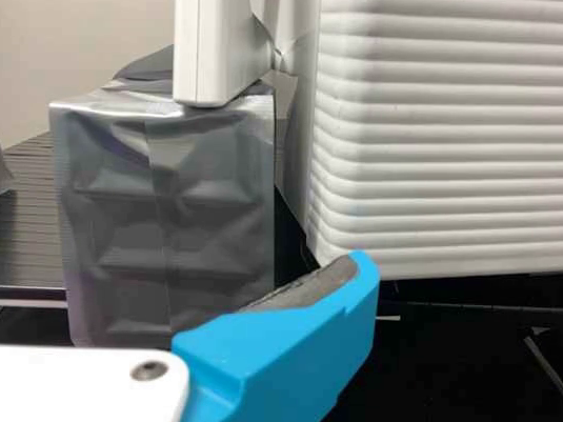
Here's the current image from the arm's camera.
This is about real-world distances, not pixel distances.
From pixel [535, 175] to pixel [72, 109] it is 0.195 metres.
From pixel [387, 207] to pixel [372, 222] it is 0.009 metres.
From pixel [403, 182] to pixel [17, 224] it is 0.329 metres.
